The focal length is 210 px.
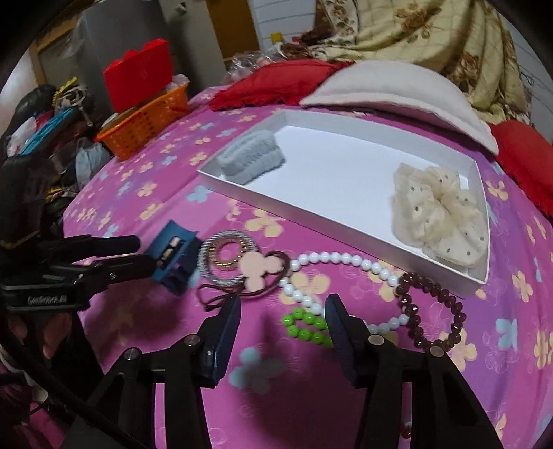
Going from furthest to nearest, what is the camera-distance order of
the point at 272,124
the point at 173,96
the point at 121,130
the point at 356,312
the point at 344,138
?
1. the point at 173,96
2. the point at 121,130
3. the point at 272,124
4. the point at 344,138
5. the point at 356,312

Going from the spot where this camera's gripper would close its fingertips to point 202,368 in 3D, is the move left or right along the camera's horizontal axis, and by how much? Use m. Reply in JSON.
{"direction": "left", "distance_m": 0.029}

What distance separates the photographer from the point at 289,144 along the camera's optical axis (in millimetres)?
308

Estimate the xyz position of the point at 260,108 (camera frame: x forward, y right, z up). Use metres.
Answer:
(0.452, -0.046, 0.341)

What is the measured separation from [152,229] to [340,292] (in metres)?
0.245

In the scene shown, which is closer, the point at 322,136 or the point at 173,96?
the point at 322,136

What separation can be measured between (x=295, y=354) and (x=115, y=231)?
0.333 metres

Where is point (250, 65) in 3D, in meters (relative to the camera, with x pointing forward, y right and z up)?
(0.705, -0.126, 0.821)

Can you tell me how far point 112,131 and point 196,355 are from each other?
1.955 ft

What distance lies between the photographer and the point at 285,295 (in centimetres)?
17.2

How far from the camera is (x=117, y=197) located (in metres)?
0.350

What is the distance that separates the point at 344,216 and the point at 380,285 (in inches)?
3.17

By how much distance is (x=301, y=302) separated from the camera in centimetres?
16.6

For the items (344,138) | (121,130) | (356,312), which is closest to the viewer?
(356,312)

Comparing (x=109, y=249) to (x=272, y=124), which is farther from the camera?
(x=272, y=124)

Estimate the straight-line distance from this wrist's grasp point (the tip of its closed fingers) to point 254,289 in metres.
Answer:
0.047

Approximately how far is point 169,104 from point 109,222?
40.1 cm

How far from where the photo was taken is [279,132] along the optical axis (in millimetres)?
342

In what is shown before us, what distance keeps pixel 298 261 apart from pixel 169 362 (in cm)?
13.6

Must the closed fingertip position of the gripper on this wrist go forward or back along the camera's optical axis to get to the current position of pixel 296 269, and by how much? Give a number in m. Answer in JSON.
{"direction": "forward", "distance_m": 0.049}

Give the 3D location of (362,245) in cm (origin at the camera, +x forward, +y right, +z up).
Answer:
(17.2, 7.1, 0.0)

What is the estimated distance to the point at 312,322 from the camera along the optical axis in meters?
0.149

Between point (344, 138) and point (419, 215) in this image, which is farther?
point (344, 138)

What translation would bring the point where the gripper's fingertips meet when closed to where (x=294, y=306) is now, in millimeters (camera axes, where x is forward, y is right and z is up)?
(36, 12, -12)

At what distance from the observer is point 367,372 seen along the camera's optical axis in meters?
0.061

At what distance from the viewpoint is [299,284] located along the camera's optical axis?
0.175 metres

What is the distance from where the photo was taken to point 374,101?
309 mm
